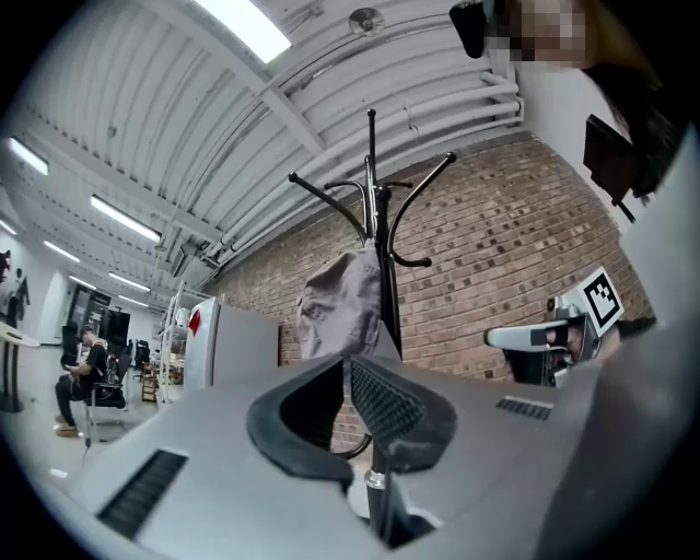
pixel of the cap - (339, 304)
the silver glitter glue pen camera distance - not in this picture
